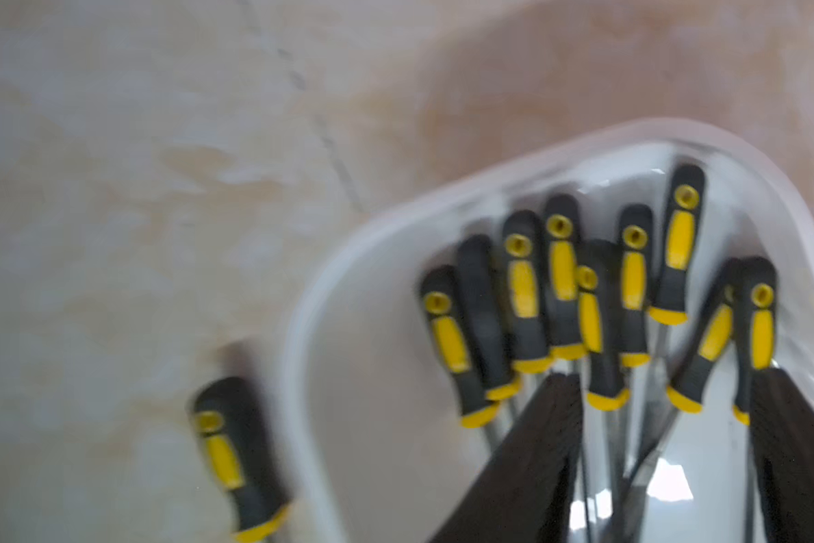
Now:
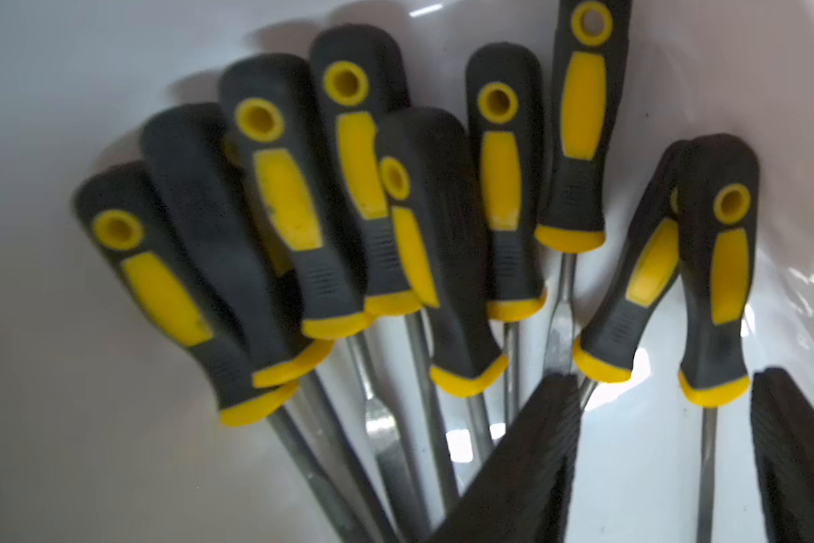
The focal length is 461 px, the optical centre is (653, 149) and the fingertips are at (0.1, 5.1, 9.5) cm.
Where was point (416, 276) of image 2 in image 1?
[588, 333]
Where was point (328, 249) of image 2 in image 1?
[537, 318]
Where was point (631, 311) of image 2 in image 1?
[701, 362]
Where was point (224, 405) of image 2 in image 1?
[464, 412]
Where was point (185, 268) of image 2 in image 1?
[463, 326]
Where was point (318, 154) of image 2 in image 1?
[540, 264]
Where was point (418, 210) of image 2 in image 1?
[599, 294]
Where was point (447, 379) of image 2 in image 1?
[596, 399]
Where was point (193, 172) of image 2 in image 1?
[478, 271]
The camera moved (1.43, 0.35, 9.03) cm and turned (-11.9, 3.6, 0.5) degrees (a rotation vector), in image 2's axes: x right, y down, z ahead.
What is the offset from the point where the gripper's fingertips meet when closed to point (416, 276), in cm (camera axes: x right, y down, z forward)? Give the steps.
In image 1: (588, 333)
Lens distortion: small
Corrected for the turn = (588, 333) rotated by (11.9, -3.6, -0.5) degrees = (564, 231)
Parallax in x = 564 − 416 = 148 px
Pixels from centre = 564 − 653 = -89 px
Depth = (focal length × move right − pixels from centre × move ahead) / parallax = (461 × 1.43 − (-89) × 9.03) / 148 = (659.23 − (-803.67)) / 148 = 1462.9 / 148 = 9.9 cm
Right of the camera ≈ -5.1 cm
Down from the camera ≈ 2.5 cm
From the fingertips = (right, down, depth) − fingertips = (-5.1, 2.5, 9.9) − (0.1, 5.1, 9.5) = (-5.2, -2.6, 0.4) cm
Would closing now pinch that exact spot? no
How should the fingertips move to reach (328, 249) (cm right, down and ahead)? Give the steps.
In image 1: (537, 318)
Lens distortion: small
Corrected for the turn = (537, 318) rotated by (11.9, -3.6, -0.5) degrees = (514, 219)
Parallax in x = 514 − 328 = 186 px
Pixels from centre = 514 − 653 = -139 px
Depth = (focal length × move right − pixels from centre × move ahead) / parallax = (461 × 1.43 − (-139) × 9.03) / 186 = (659.23 − (-1255.17)) / 186 = 1914.4 / 186 = 10.3 cm
Right of the camera = (x − centre x) × depth / focal length = (328 − 653) × 10.3 / 461 = -7.3 cm
Down from the camera = (y − centre y) × depth / focal length = (249 − 149) × 10.3 / 461 = 2.2 cm
From the fingertips = (right, down, depth) − fingertips = (-7.3, 2.2, 10.3) − (0.1, 5.1, 9.5) = (-7.4, -2.9, 0.8) cm
Would closing now pinch that exact spot? no
